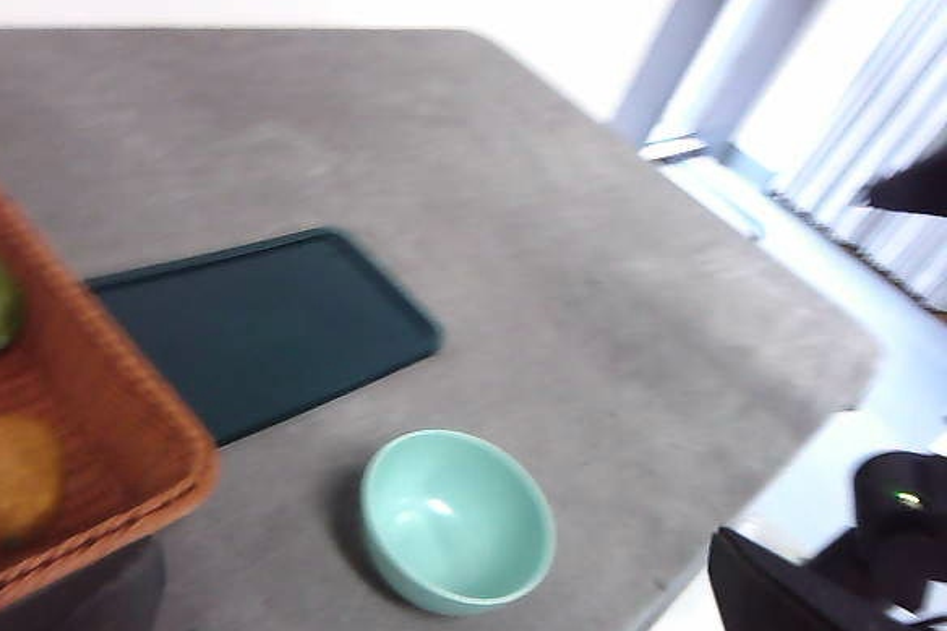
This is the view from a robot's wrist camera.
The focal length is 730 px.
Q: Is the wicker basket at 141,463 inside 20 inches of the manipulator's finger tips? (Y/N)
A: Y
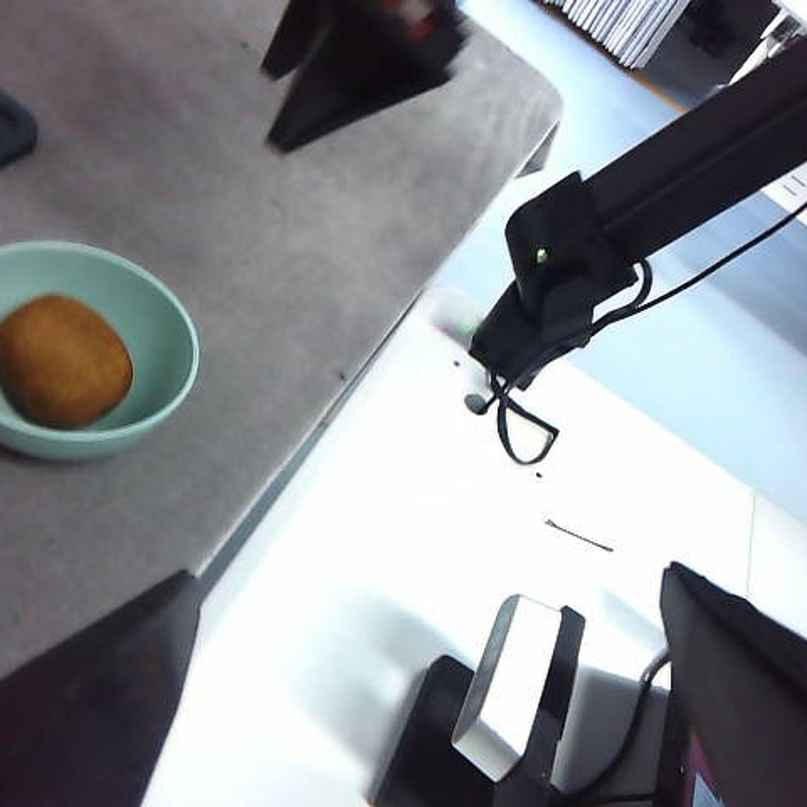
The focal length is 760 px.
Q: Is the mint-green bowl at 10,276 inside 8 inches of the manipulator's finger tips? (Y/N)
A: N
